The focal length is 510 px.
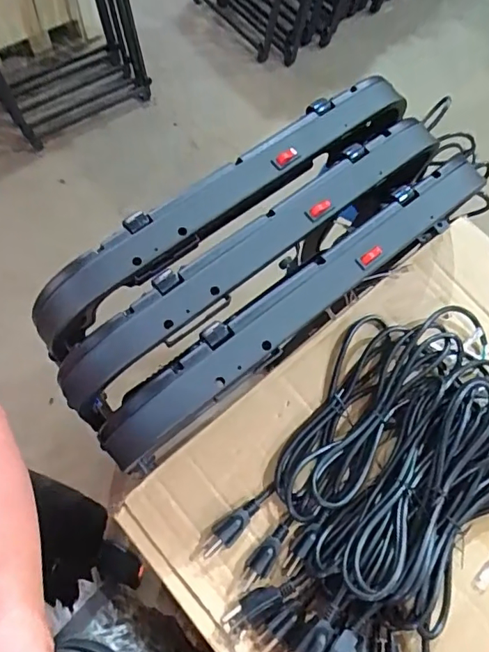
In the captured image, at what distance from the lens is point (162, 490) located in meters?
0.50

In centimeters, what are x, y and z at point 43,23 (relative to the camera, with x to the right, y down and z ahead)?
(-85.1, -128.2, 214.4)

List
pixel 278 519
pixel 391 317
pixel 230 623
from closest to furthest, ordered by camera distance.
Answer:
pixel 230 623
pixel 278 519
pixel 391 317

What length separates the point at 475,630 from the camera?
469 mm

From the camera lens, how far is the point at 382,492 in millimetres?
493

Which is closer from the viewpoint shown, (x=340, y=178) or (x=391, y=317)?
(x=340, y=178)

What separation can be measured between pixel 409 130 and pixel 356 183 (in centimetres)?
10.1

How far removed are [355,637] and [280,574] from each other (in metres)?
0.09

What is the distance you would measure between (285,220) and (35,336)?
5.144 feet

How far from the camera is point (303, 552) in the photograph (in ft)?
1.60

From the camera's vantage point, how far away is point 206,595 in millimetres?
476

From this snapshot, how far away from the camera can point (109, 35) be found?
244.1cm

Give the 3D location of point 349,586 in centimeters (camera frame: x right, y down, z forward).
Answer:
(9.1, 22.6, 43.9)

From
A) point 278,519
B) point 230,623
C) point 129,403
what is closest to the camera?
point 129,403

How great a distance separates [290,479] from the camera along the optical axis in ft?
1.70

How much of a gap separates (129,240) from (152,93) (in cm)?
180.1

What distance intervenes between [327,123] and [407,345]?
0.25m

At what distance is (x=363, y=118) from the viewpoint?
1.761 ft

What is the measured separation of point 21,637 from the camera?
366 millimetres

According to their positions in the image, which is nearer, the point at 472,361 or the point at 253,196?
the point at 253,196

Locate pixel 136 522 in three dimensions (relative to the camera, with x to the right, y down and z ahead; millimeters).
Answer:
(-105, 191, 491)

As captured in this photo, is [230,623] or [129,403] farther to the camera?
[230,623]

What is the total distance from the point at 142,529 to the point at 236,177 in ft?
1.15
